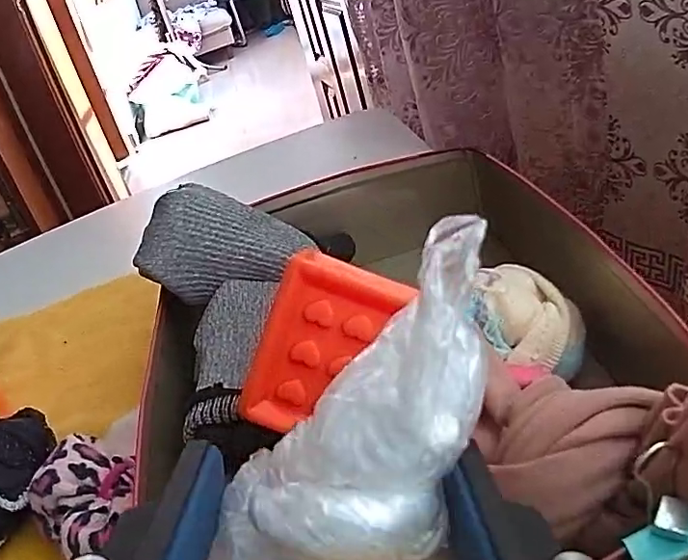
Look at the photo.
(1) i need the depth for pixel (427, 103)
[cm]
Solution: 44.6 cm
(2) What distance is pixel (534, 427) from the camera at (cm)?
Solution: 14.9 cm
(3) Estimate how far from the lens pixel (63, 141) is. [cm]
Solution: 160.0 cm
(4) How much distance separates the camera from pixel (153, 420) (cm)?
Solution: 19.9 cm
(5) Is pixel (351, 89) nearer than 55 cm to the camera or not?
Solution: No
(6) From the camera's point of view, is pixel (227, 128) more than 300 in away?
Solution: No
